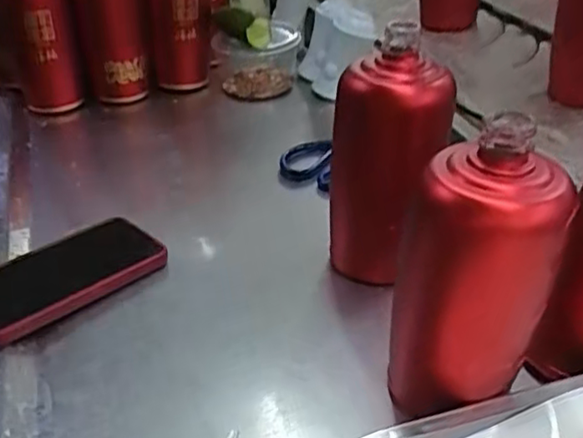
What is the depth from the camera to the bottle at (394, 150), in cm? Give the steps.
Opposite edges: (406, 21), (369, 284)
Actual size parallel to the image plane ≈ 20.7 cm
Size in the image = √((406 − 369)² + (284 − 21)²) = 266 px
Focal length ≈ 650 px
Depth = focal length × actual size ÷ size in the image = 650 × 20.7 ÷ 266 = 50.6 cm
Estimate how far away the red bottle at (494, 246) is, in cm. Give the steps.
Opposite edges: (521, 113), (432, 414)
Actual size parallel to the image plane ≈ 18.4 cm
Size in the image = √((521 − 432)² + (414 − 113)²) = 314 px
Depth = focal length × actual size ÷ size in the image = 650 × 18.4 ÷ 314 = 38.1 cm
